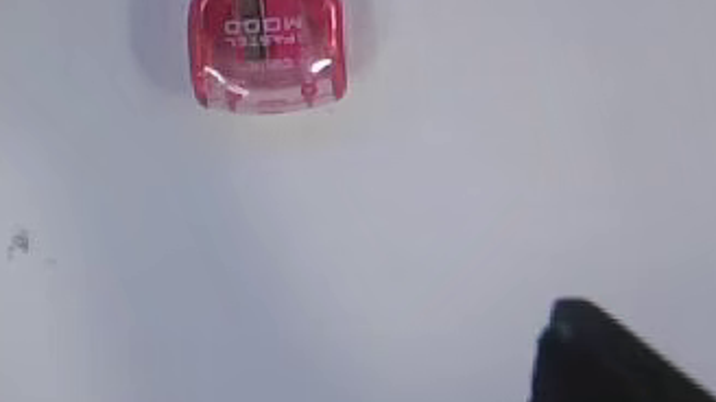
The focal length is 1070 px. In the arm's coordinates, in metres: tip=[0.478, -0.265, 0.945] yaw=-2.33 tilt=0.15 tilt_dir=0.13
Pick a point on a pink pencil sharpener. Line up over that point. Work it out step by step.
Pink pencil sharpener: at (265, 29)
Going straight down, the gripper lands at: (299, 36)
Offset right in the picture ≈ -0.008 m
Offset up in the picture ≈ 0.002 m
Picture right, in the arm's axes = (cos(yaw), sin(yaw)) = (cos(-2.33), sin(-2.33)) = (-0.688, -0.725)
Picture up, in the arm's axes = (-sin(yaw), cos(yaw)) = (0.725, -0.688)
Move = offset right × picture right + offset up × picture up = -0.008 × (-0.688, -0.725) + 0.002 × (0.725, -0.688) = (0.007, 0.004) m
Goal = tip + move = (0.478, -0.265) + (0.007, 0.004) = (0.485, -0.261) m
Length of the move = √(0.007² + 0.004²) = 0.008 m
Lined up before the move (within 0.02 m)? 0.008 < 0.02, so yes
